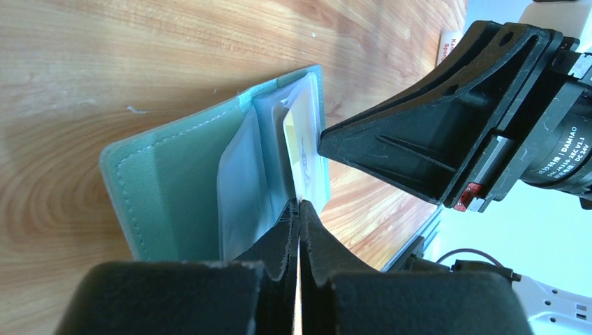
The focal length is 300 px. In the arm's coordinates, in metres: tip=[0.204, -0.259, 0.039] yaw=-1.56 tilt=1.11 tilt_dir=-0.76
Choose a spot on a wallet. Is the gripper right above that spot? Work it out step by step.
Wallet: at (198, 174)
Going straight down, the gripper lands at: (247, 194)
Gap right in the picture: about -0.045 m
Gap up in the picture: about 0.020 m
Picture right, in the arm's axes = (cos(yaw), sin(yaw)) = (cos(-1.56), sin(-1.56)) = (0.011, -1.000)
Picture up, in the arm's axes = (-sin(yaw), cos(yaw)) = (1.000, 0.011)
Move = gap right * picture right + gap up * picture up = -0.045 * (0.011, -1.000) + 0.020 * (1.000, 0.011) = (0.020, 0.045) m
Goal = tip + move = (0.204, -0.259) + (0.020, 0.045) = (0.224, -0.214) m
Length of the move = sqrt(0.020^2 + 0.045^2) = 0.049 m
Lined up (within 0.02 m)? 0.049 >= 0.02, so no
